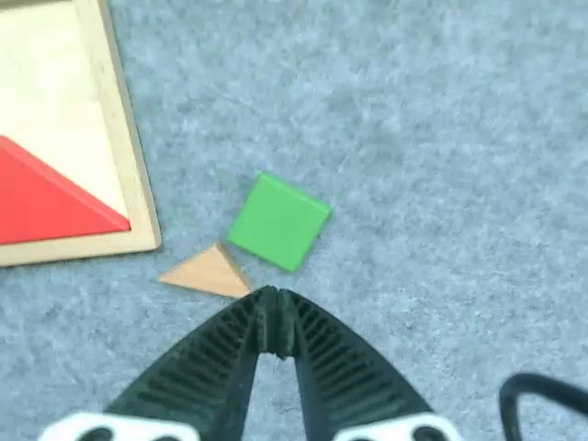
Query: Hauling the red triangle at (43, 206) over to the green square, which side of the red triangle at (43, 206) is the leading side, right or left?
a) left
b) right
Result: b
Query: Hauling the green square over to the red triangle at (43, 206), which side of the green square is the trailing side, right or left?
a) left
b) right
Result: b
